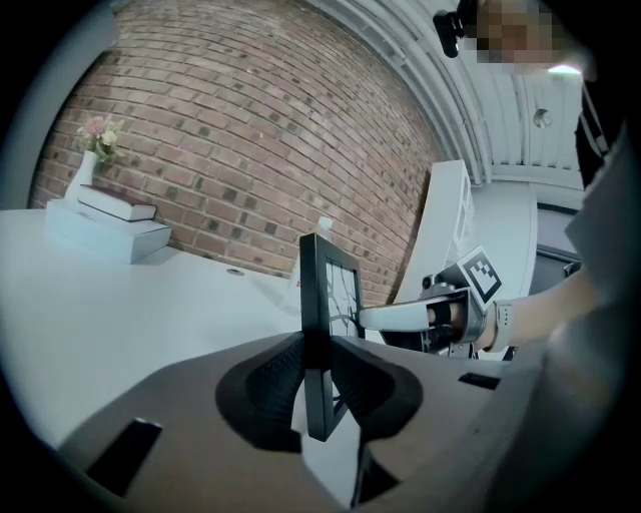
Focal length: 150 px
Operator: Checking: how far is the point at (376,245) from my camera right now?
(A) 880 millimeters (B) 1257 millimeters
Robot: A
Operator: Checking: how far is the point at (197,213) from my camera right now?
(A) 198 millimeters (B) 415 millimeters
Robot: B
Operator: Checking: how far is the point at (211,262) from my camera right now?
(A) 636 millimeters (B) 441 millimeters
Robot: B
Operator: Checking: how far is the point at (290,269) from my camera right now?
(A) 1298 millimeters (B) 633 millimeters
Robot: B
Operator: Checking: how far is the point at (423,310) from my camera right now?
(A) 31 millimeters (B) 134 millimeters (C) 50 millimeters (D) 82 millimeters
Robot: B
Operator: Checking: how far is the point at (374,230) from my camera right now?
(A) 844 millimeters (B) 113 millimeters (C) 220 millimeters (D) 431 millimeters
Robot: A
